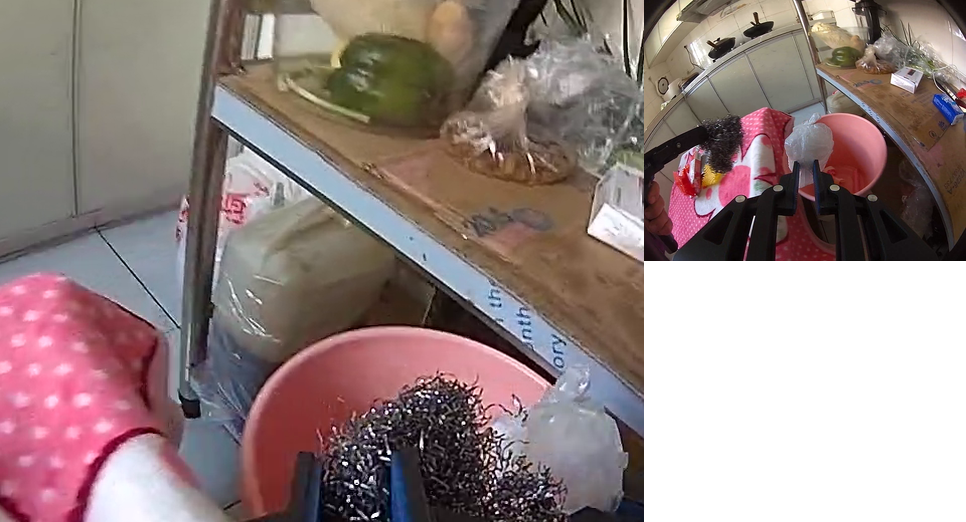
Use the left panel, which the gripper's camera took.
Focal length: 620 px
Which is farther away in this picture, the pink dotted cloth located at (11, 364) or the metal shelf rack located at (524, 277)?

The metal shelf rack

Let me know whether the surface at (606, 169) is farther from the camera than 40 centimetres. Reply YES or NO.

YES

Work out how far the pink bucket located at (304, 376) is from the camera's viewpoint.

About 38.2 centimetres

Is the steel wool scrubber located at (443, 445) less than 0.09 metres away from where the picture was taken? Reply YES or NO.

NO

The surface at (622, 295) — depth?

About 38.3 centimetres

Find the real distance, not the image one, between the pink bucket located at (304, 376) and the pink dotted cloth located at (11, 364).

About 17.8 centimetres

